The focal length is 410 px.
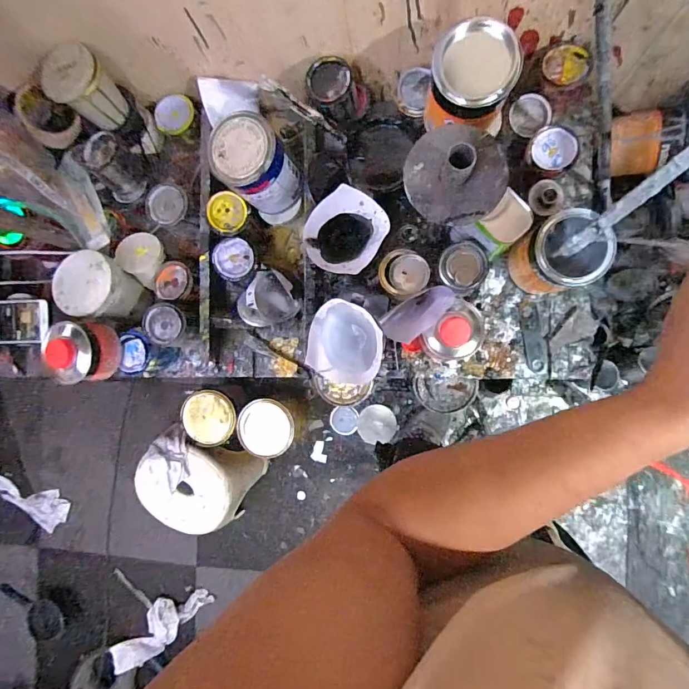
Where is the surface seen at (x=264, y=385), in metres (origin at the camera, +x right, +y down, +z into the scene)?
(-0.259, 0.132, 1.323)

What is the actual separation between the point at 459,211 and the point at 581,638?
38.7 centimetres

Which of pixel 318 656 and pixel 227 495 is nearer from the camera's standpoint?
pixel 318 656

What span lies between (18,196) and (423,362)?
77.3 centimetres

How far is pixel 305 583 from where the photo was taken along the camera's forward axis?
250mm

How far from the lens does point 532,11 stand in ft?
1.861

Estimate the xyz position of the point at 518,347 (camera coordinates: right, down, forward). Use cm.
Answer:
(30.8, 0.4, 72.7)

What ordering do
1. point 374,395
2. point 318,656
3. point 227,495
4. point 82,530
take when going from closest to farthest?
point 318,656, point 227,495, point 374,395, point 82,530

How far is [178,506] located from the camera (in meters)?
1.159

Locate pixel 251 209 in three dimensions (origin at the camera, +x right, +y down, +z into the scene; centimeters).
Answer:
(-15.6, -22.8, 69.4)

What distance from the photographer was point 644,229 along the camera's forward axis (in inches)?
33.16

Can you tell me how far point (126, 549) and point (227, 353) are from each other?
0.979 m

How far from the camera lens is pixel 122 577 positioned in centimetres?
150.1

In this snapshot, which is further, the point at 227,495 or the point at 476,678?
the point at 227,495

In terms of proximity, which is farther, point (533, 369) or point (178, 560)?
point (178, 560)

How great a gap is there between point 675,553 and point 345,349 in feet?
4.143

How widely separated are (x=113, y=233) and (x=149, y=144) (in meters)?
0.177

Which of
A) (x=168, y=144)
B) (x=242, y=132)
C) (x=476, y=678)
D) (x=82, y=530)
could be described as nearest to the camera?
(x=476, y=678)

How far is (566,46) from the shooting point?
61.6 centimetres

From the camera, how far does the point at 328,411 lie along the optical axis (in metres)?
1.347

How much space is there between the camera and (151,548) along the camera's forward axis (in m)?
1.359

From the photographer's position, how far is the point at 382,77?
0.695 meters

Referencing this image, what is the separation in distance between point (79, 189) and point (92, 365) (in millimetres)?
328
